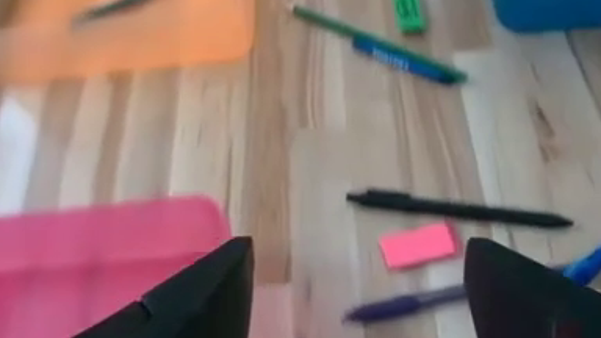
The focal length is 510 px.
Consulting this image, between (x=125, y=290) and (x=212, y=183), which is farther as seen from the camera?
(x=212, y=183)

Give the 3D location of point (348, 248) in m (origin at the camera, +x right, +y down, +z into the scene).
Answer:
(0.032, 0.053, 0.338)

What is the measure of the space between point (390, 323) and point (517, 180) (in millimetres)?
131

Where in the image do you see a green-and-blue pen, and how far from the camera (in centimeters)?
(377,46), 41.2 centimeters

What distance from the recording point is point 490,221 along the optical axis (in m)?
0.330

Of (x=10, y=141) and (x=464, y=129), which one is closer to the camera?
(x=464, y=129)

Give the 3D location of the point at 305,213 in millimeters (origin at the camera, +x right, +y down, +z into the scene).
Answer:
(4, 31, 356)

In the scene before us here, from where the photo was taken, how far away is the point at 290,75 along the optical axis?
1.367 ft

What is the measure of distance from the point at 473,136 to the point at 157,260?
24.1 centimetres

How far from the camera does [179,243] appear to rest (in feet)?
1.136

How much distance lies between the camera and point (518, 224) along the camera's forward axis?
326 millimetres

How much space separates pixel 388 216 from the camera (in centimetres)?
34.4

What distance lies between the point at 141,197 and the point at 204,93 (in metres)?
0.101

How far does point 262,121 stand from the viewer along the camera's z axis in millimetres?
399

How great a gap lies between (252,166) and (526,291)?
311mm

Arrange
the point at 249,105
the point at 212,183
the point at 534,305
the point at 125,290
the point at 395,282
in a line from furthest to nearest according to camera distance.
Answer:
the point at 249,105 → the point at 212,183 → the point at 125,290 → the point at 395,282 → the point at 534,305

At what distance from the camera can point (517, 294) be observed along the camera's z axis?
0.081m

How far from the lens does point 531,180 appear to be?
0.339m
